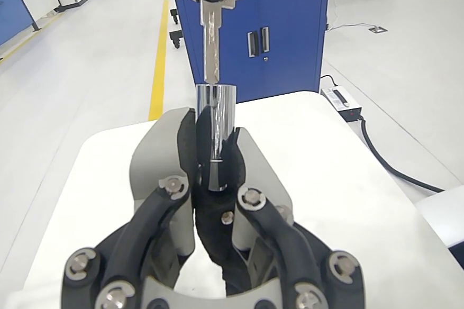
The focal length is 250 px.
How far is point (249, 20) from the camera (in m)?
1.048
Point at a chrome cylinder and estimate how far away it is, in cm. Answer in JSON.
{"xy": [215, 112], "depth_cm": 12.0}
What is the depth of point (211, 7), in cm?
12.0
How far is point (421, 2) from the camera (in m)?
2.584
